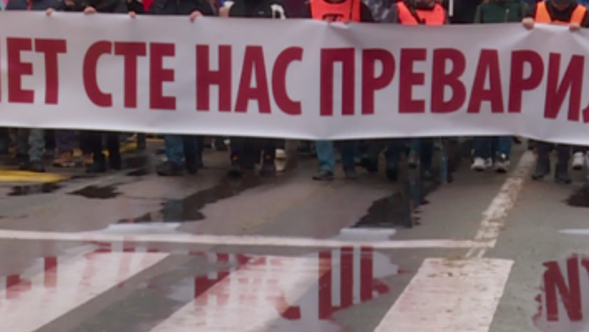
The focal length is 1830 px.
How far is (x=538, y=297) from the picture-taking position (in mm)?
9505

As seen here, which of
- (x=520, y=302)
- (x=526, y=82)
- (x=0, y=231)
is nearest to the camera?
(x=520, y=302)

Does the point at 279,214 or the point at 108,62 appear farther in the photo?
the point at 108,62

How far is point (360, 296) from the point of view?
376 inches

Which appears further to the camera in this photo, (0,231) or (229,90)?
(229,90)

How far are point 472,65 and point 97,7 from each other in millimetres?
3311

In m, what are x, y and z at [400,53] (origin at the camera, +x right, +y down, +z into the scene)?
(0.91, -0.96, 15.63)

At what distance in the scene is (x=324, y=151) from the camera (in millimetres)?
15795

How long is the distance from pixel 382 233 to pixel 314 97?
3.60m

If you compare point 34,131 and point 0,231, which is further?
point 34,131

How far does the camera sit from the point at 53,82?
623 inches

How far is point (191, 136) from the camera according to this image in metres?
15.9

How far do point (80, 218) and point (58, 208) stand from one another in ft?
2.05

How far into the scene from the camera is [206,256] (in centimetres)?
1094

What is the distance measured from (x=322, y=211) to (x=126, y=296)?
4.12m

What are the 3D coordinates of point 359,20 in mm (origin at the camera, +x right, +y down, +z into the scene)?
(565, -1266, 15917)

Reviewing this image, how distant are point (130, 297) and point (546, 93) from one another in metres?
6.93

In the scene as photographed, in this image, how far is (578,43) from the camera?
1546 centimetres

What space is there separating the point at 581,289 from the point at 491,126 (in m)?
5.95

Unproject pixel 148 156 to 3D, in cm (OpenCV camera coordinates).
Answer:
(-143, -9, 1797)

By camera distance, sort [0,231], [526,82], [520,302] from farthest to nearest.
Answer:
1. [526,82]
2. [0,231]
3. [520,302]

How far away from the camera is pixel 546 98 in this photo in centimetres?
1552

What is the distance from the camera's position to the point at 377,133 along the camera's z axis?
15.6m
